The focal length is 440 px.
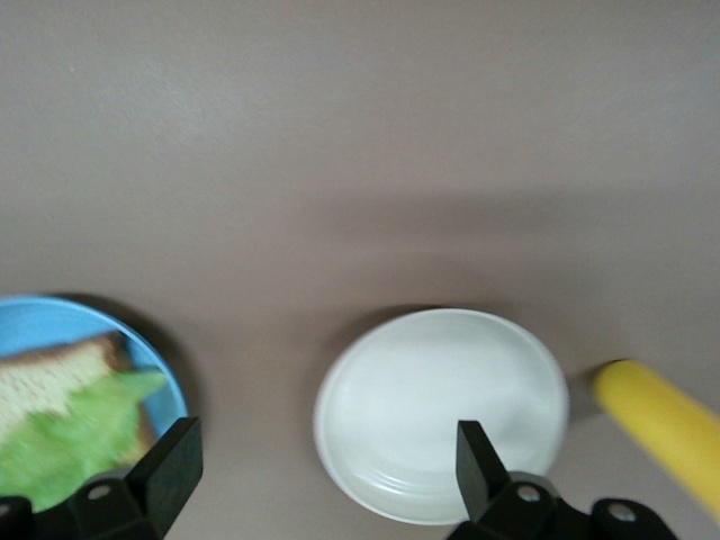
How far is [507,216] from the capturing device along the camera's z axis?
32.4 centimetres

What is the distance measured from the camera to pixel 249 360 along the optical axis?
1.145 feet

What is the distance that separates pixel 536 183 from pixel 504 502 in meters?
0.264

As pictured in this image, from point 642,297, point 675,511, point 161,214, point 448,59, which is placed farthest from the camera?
point 675,511

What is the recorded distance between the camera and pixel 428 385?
13.92 inches

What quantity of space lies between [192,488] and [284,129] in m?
0.234

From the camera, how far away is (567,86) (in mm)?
300

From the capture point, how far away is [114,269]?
1.069ft

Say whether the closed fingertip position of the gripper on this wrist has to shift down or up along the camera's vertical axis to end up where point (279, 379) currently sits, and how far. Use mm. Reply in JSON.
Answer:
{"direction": "down", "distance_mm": 28}

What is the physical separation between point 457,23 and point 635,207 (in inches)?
7.41

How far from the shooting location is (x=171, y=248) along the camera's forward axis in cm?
32.3

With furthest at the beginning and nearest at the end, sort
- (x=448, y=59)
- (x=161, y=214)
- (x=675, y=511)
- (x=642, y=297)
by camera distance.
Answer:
(x=675, y=511), (x=642, y=297), (x=161, y=214), (x=448, y=59)

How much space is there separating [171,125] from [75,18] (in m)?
0.085

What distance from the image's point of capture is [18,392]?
0.321 m

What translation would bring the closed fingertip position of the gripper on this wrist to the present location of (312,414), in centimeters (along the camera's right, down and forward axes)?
(-3.2, 6.0, 20.0)

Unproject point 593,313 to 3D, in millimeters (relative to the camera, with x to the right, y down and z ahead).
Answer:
(185, 33, 348)

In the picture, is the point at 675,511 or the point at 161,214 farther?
the point at 675,511

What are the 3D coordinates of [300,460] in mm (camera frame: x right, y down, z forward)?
(-54, 164, 377)

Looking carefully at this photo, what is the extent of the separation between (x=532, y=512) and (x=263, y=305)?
267 millimetres

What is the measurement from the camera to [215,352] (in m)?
0.346

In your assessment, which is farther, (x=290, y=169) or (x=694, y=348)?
(x=694, y=348)

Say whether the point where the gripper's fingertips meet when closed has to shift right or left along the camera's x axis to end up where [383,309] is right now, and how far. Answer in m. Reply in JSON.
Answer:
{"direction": "right", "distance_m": 0.027}

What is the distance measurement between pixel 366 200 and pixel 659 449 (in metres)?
0.267

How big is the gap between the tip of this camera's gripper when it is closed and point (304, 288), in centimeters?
18.0

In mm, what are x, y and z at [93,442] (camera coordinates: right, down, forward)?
(-201, 128, 323)

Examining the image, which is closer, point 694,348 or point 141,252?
point 141,252

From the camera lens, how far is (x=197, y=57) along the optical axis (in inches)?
11.35
